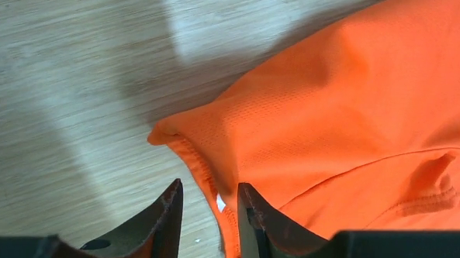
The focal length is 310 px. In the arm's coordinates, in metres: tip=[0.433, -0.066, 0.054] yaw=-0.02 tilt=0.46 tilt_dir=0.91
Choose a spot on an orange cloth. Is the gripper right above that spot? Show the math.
Orange cloth: at (344, 128)
Spot straight below the gripper: (199, 159)
Offset right in the picture ≈ 0.091 m
Offset up in the picture ≈ 0.010 m
Picture right, in the arm's axes = (cos(yaw), sin(yaw)) = (cos(-0.02), sin(-0.02)) = (1.000, -0.020)
Picture up, in the arm's axes = (-sin(yaw), cos(yaw)) = (0.020, 1.000)
Move = offset right × picture right + offset up × picture up = 0.091 × (1.000, -0.020) + 0.010 × (0.020, 1.000) = (0.091, 0.008) m
New position = tip + move = (0.433, -0.066) + (0.091, 0.008) = (0.524, -0.058) m
Distance to move = √(0.091² + 0.008²) = 0.091 m
Lined up (within 0.02 m)? 0.091 ≥ 0.02, so no
